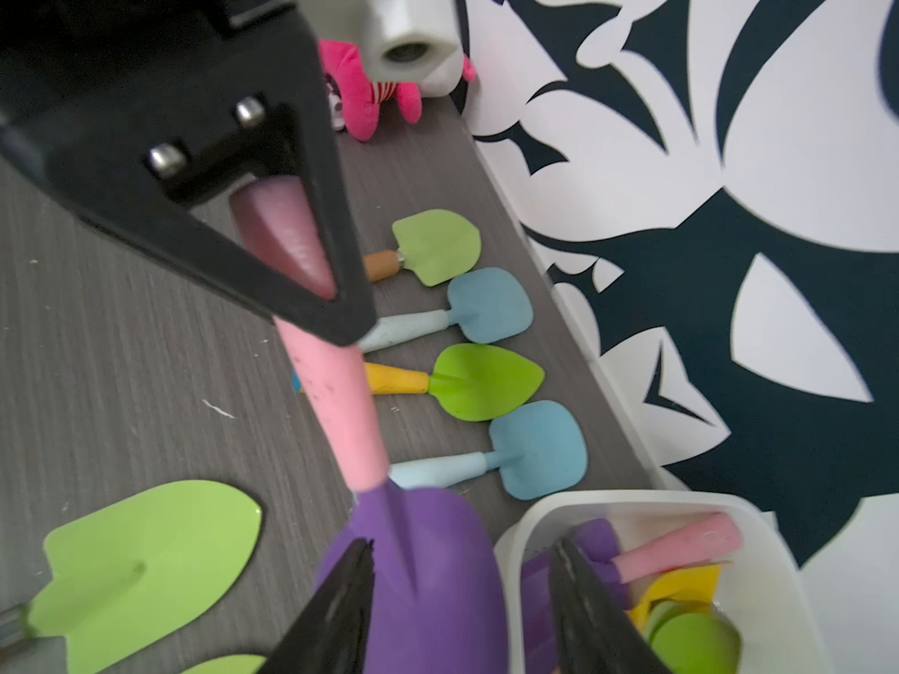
**Imagine walking toward the camera from a point far beyond both objects along its line of sight. Which would you reach second, the purple shovel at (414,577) or the pink handle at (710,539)?
A. the pink handle
B. the purple shovel**
B

**Assuming identical actual sizes, which would cover more pixels: the purple shovel or the pink handle?
A. the purple shovel
B. the pink handle**
A

**Trimming one side off the image so that the pink handle stays in, which side goes, the right or left?
A. right
B. left**
B

**If this photo were cropped to just its right half, would most of the pink handle survive the crop?
A. no
B. yes**
B

